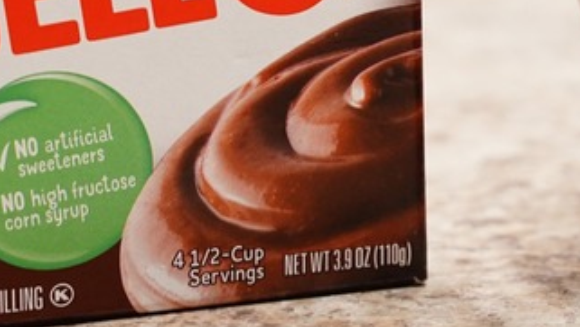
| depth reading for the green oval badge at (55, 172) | 40.3 centimeters |
